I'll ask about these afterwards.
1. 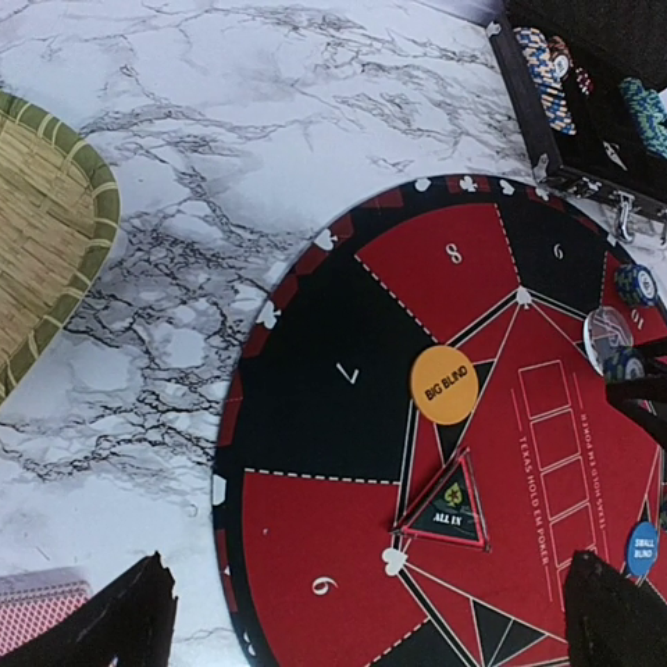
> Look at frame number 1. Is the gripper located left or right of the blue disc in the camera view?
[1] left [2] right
[1]
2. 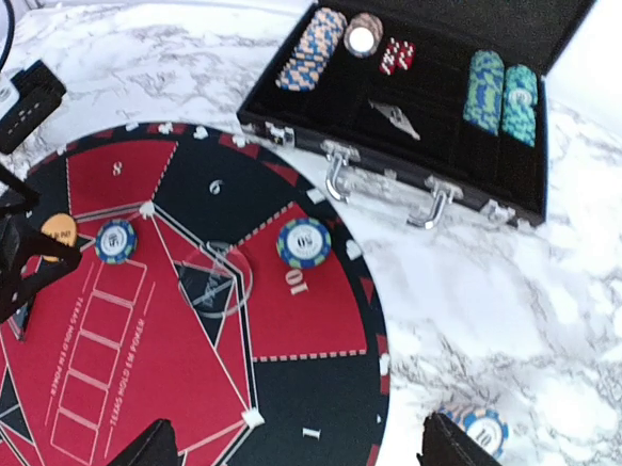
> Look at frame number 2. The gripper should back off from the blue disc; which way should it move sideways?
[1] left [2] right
[2]
